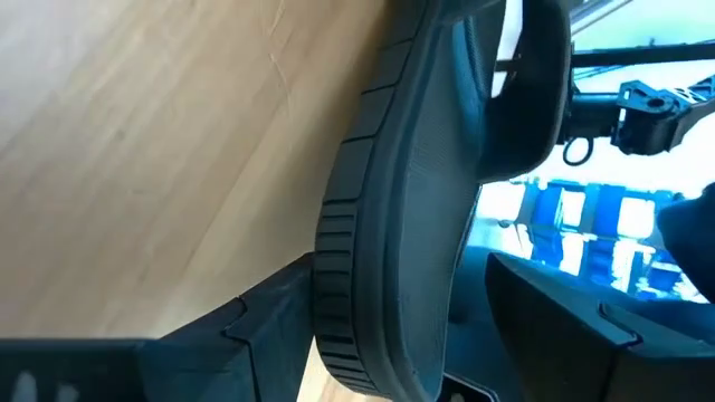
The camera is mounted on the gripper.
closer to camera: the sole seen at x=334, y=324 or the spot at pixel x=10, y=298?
The spot at pixel x=10, y=298
